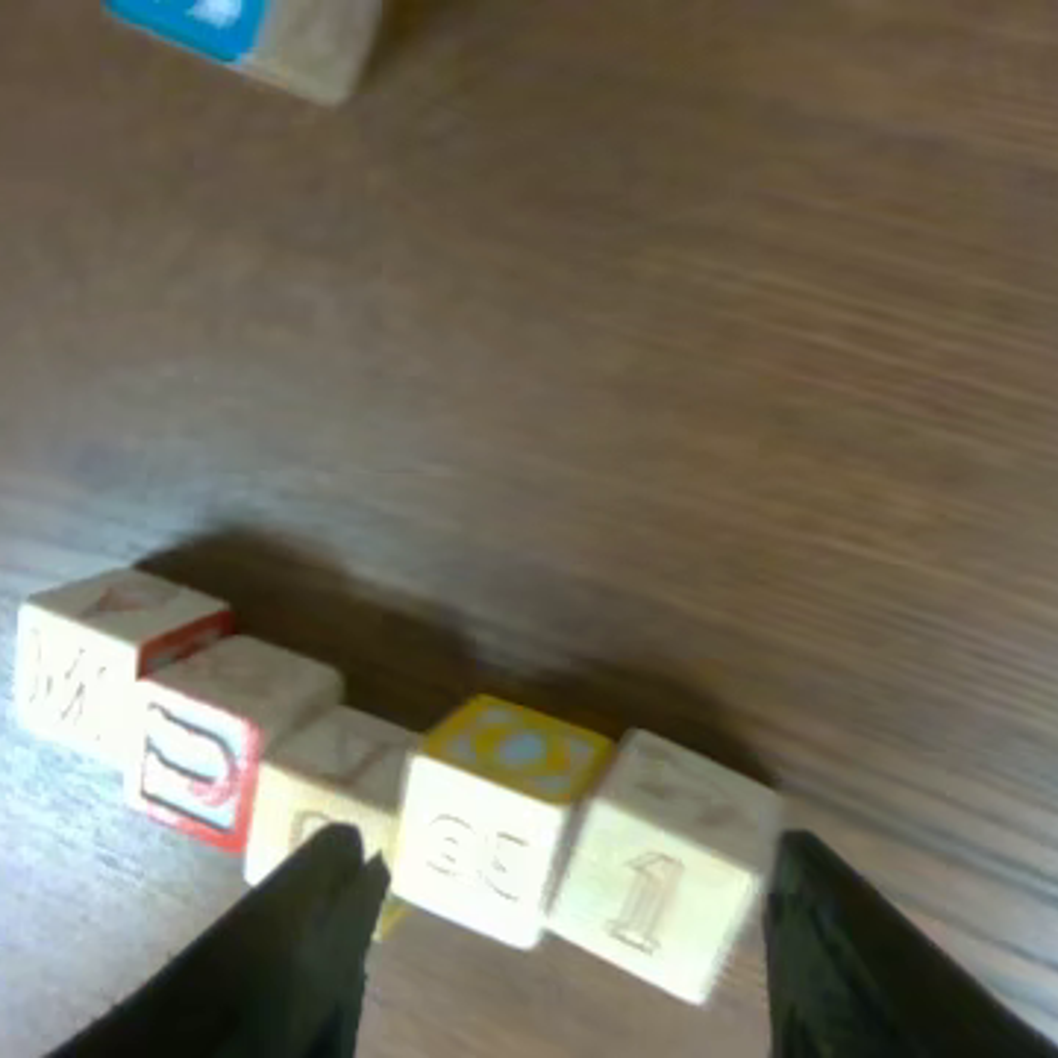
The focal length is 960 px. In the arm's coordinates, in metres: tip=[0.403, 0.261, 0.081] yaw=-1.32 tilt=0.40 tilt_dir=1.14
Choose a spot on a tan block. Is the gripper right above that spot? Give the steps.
Tan block: at (671, 856)
Where the gripper would land: (714, 632)
Offset right in the picture: about 0.000 m
Offset up in the picture: about -0.030 m
Picture right, in the arm's axes = (cos(yaw), sin(yaw)) = (cos(-1.32), sin(-1.32)) = (0.248, -0.969)
Picture up, in the arm's axes = (-sin(yaw), cos(yaw)) = (0.969, 0.248)
Move = offset right * picture right + offset up * picture up = 0.000 * (0.248, -0.969) + (-0.030) * (0.969, 0.248) = (-0.029, -0.007) m
New position = tip + move = (0.403, 0.261) + (-0.029, -0.007) = (0.374, 0.254) m
Distance to move = sqrt((-0.029)^2 + (-0.007)^2) = 0.030 m
Lined up (within 0.02 m)? 0.030 >= 0.02, so no
